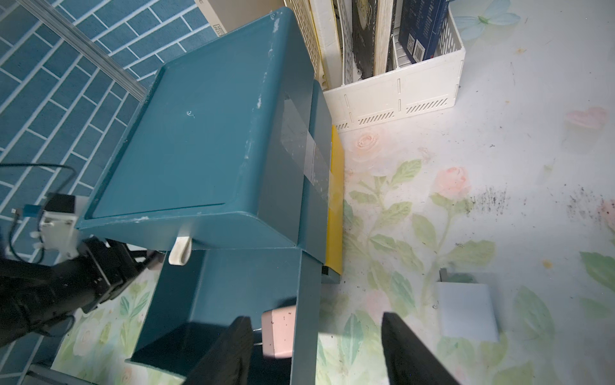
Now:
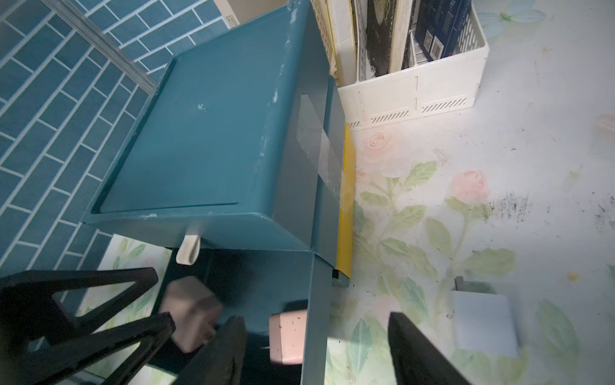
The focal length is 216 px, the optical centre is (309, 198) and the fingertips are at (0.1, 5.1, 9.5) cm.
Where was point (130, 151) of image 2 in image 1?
[122, 157]
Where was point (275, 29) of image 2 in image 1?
[259, 38]
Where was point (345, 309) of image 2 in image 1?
[336, 305]
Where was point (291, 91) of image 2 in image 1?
[275, 96]
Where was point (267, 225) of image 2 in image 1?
[253, 223]
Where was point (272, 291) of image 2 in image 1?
[264, 289]
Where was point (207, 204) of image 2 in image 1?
[195, 206]
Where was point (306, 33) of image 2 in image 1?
[288, 41]
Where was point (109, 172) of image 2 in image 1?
[101, 179]
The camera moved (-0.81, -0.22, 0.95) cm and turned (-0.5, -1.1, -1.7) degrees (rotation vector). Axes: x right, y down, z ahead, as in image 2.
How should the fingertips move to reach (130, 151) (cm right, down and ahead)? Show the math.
Match in image 1: (122, 157)
Lens distortion: small
Corrected for the turn = (122, 157) rotated by (0.5, 1.1, 1.7) degrees = (130, 150)
Parallax in y = 150 - 151 = -1 px, too small to triangulate
Estimated depth ~ 20.8 cm
Right of the camera ~ -17.2 cm
Down from the camera ~ -4.2 cm
Offset = (right, down, depth) - fingertips = (-17.2, -4.2, 20.8) - (0.1, 5.1, 9.5) = (-17.3, -9.3, 11.3) cm
Would closing now pinch that exact spot? no
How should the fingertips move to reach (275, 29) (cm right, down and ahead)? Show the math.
Match in image 1: (259, 38)
Lens distortion: small
Corrected for the turn = (259, 38) rotated by (0.5, 1.1, 1.7) degrees = (268, 34)
Parallax in x = 268 - 275 = -7 px, too small to triangulate
Estimated depth ~ 19.6 cm
Right of the camera ~ -3.1 cm
Down from the camera ~ -14.3 cm
Offset = (right, down, depth) - fingertips = (-3.1, -14.3, 19.6) - (0.1, 5.1, 9.5) = (-3.2, -19.4, 10.1) cm
Would closing now pinch that exact spot? no
